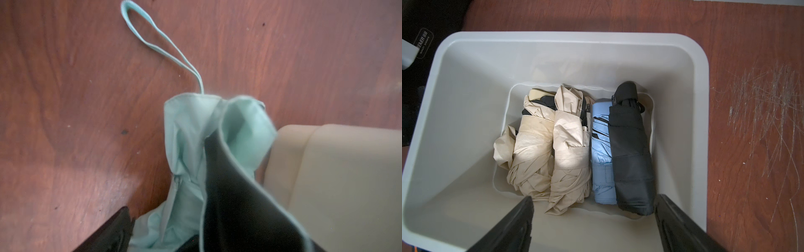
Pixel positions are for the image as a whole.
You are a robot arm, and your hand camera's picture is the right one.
The gap from the gripper tips to the black umbrella near (630, 148) is around 0.095 metres.
In the left-right direction, the blue umbrella near (601, 142) is displaced from the claw by 0.005 metres to the right.
Measured along the approach axis, the fingertips are short of the blue umbrella near (601, 142) by 0.130 metres.
